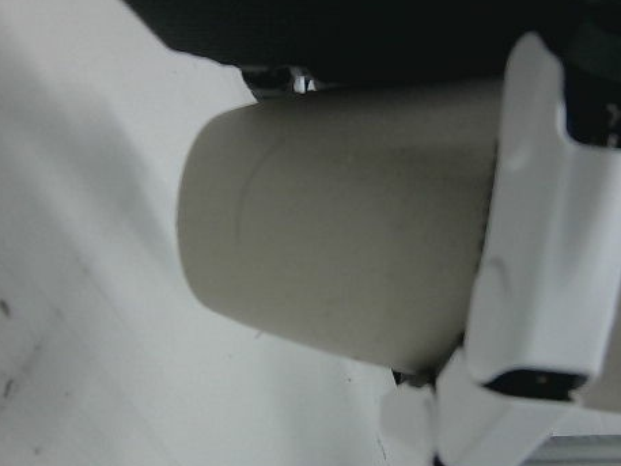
Please tell me the depth of point 128,141 as seen from the camera. Answer in centimeters. No need to be exact. -> approximately 32 centimeters
In this picture, how far from the camera is the cup wall at 340,230 (centimeters)? No need to be exact. -> approximately 11 centimeters
Guess how far point 36,324 is from the lens. Answer in centimeters. No need to be exact. -> approximately 25 centimeters
What distance separates point 519,167 from the camera (centimeters)? No need to be exact. -> approximately 8 centimeters
